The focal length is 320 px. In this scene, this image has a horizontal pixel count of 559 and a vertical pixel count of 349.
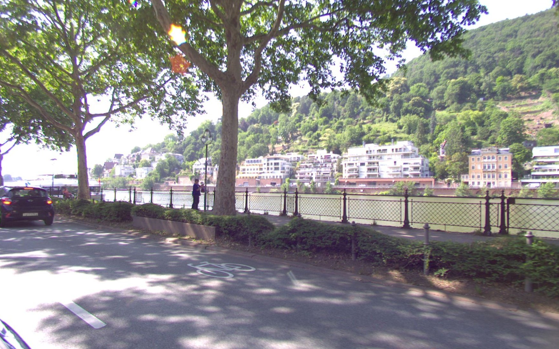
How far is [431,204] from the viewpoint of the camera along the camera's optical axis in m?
10.6

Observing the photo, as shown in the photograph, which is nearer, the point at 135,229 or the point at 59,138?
the point at 135,229

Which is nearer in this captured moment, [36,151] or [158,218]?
[158,218]

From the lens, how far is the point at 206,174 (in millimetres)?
14323

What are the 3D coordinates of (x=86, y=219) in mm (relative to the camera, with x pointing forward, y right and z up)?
(13337, -8298, -1882)

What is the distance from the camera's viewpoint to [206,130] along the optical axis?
14328 millimetres

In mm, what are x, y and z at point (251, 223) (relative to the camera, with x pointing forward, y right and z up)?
(7405, -655, -1123)

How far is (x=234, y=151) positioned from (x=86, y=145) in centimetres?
1411

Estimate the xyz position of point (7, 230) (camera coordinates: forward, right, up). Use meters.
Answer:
(10.37, -9.22, -1.83)

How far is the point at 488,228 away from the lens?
9781mm

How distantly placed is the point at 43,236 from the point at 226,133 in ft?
21.1

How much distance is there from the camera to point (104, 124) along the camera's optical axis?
2228 cm

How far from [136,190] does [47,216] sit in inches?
444

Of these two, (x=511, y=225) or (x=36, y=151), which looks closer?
(x=511, y=225)

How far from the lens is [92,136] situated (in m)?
21.1

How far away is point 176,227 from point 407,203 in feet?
24.8

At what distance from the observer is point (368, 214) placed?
38.8ft

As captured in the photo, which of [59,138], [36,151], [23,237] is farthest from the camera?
[36,151]

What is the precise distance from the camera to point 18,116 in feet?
96.6

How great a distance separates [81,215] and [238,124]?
870 cm

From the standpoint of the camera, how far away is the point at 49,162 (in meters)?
28.4

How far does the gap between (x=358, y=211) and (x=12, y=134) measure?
37724 millimetres

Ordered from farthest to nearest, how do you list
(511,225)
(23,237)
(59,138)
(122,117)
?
(59,138), (122,117), (511,225), (23,237)
